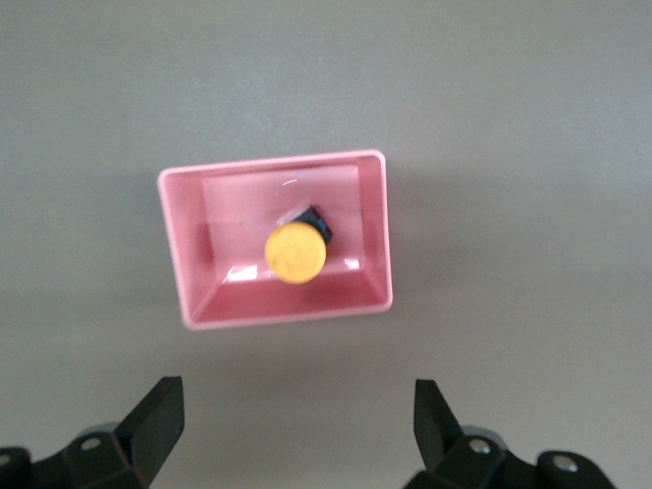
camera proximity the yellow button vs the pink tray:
The yellow button
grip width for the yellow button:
3.8 centimeters
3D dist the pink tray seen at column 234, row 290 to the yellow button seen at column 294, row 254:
9.7 centimeters
